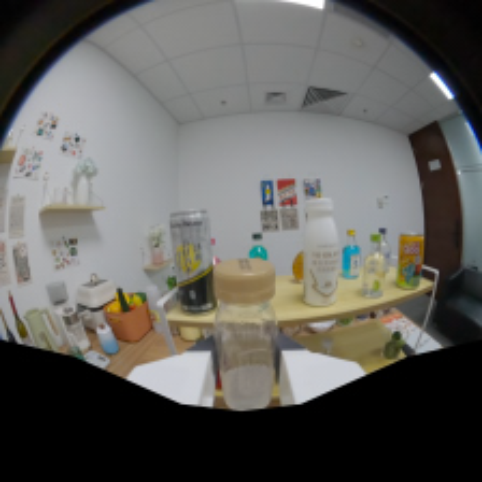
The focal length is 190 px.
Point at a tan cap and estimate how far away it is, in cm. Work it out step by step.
Position in the image: (242, 282)
Opposite edges: (214, 280), (274, 280)
Size in pixels = 274 - 214 = 60 px
Real size ≈ 2.9 cm
Distance from the camera = focal length * real size / size in pixels = 190 * 2.9 / 60 = 9.2 cm
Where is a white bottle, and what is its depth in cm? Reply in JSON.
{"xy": [321, 244], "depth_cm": 22.6}
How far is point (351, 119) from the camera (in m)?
1.80
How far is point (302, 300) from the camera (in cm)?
27.1
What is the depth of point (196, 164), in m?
2.07
